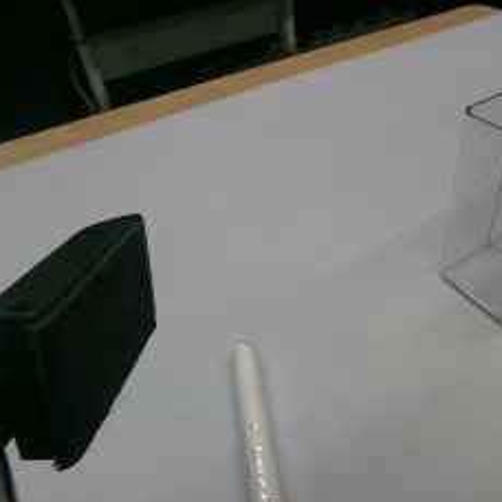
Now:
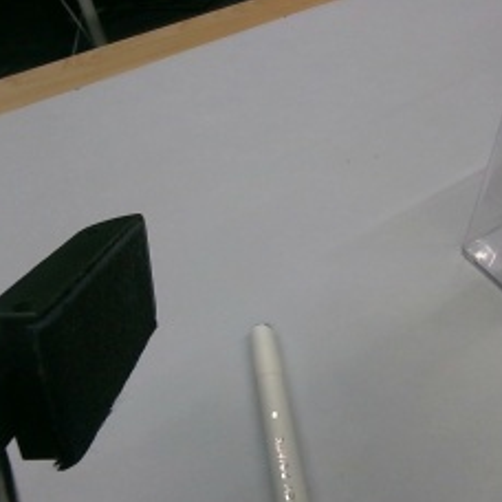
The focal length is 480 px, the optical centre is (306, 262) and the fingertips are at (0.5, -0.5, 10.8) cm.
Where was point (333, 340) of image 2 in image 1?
[314, 357]
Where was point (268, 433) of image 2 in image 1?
[246, 444]
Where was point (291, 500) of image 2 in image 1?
out of view
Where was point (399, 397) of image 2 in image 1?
[379, 410]
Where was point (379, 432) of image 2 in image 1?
[359, 443]
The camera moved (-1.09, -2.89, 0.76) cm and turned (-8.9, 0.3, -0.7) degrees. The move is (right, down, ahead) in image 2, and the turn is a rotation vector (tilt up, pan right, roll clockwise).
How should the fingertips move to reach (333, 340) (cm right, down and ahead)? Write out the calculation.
In image 1: (314, 357)
Lens distortion: small
Without the rotation = (314, 357) rotated by (8.9, -0.3, 0.7) degrees = (311, 281)
Parallax in y = 281 - 340 = -59 px
Pixels from centre = 281 - 262 = 19 px
Depth = (focal length * move down - pixels from centre * move ahead) / parallax = (480 * (-2.89) - 19 * 0.76) / (-59) = (-1387.2 - 14.44) / (-59) = -1401.64 / (-59) = 23.8 cm
Right of the camera = (x - centre x) * depth / focal length = (333 - 306) * 23.8 / 480 = 1.3 cm
Down from the camera = (y - centre y) * depth / focal length = (340 - 262) * 23.8 / 480 = 3.9 cm
Offset = (right, down, depth) - fingertips = (1.3, 3.9, 23.8) - (0.5, -0.5, 10.8) = (0.8, 4.4, 13.0) cm
Would the fingertips close on that exact spot? no
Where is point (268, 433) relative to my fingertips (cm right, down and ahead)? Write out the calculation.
In image 1: (246, 444)
Lens distortion: small
Without the rotation = (246, 444) rotated by (8.9, -0.3, 0.7) degrees = (244, 362)
Parallax in y = 362 - 433 = -71 px
Pixels from centre = 362 - 262 = 100 px
Depth = (focal length * move down - pixels from centre * move ahead) / parallax = (480 * (-2.89) - 100 * 0.76) / (-71) = (-1387.2 - 76) / (-71) = -1463.2 / (-71) = 20.6 cm
Right of the camera = (x - centre x) * depth / focal length = (268 - 306) * 20.6 / 480 = -1.6 cm
Down from the camera = (y - centre y) * depth / focal length = (433 - 262) * 20.6 / 480 = 7.3 cm
Offset = (right, down, depth) - fingertips = (-1.6, 7.3, 20.6) - (0.5, -0.5, 10.8) = (-2.1, 7.8, 9.8) cm
Would the fingertips close on that exact spot? no
